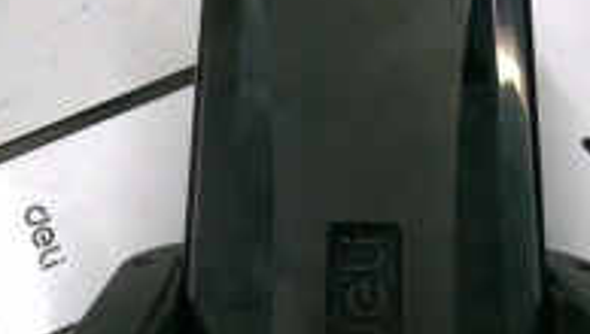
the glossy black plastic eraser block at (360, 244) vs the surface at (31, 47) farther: the surface at (31, 47)
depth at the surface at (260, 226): 78 millimeters
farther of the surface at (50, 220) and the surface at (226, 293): the surface at (50, 220)
